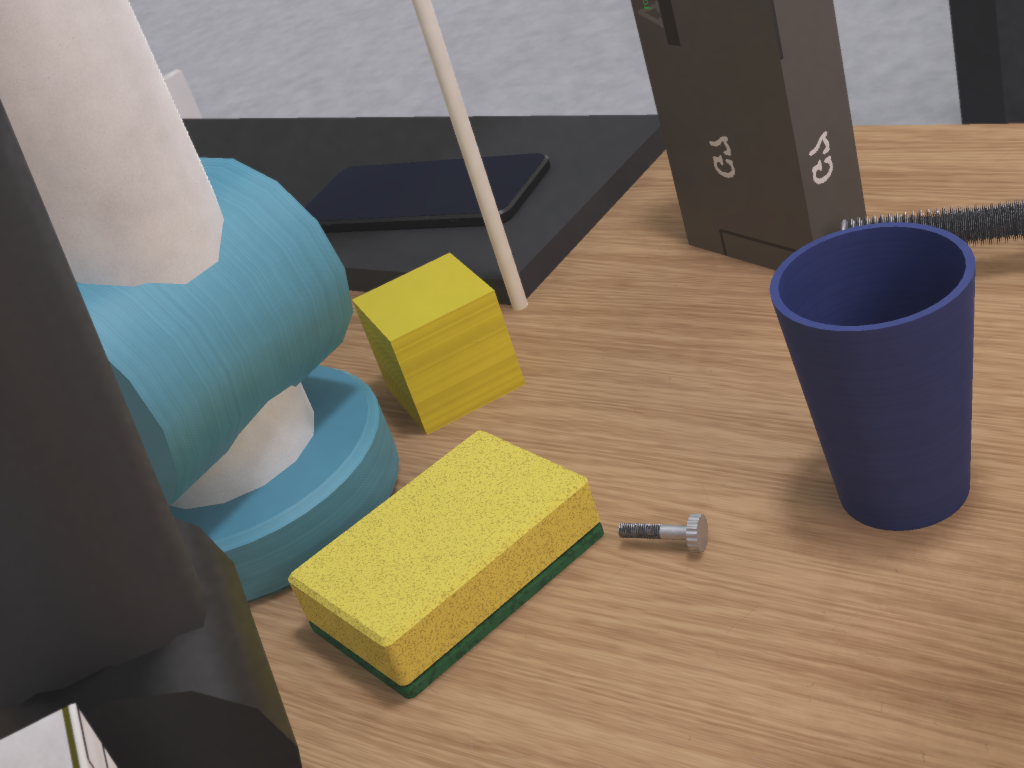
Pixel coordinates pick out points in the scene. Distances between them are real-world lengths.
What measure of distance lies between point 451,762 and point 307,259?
8.37 inches

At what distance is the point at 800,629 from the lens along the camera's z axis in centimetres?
46.7

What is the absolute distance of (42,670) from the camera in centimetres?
29.2

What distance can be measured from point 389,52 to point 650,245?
3.329m

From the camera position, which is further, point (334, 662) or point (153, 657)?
point (334, 662)

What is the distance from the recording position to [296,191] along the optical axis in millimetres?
872

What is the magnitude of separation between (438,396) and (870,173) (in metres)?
0.267

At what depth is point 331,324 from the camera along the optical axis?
1.885 feet

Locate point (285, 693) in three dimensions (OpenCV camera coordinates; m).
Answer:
(-0.085, 0.117, 0.513)

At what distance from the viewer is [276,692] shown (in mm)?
324

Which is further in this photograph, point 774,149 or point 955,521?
point 774,149

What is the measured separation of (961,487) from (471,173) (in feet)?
0.934

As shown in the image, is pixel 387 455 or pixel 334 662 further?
pixel 387 455

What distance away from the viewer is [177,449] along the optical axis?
0.512m

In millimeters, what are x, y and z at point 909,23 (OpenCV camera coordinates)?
(891, -808, 3049)

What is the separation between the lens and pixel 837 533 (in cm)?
50.1

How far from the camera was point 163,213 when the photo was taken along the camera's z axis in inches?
19.98
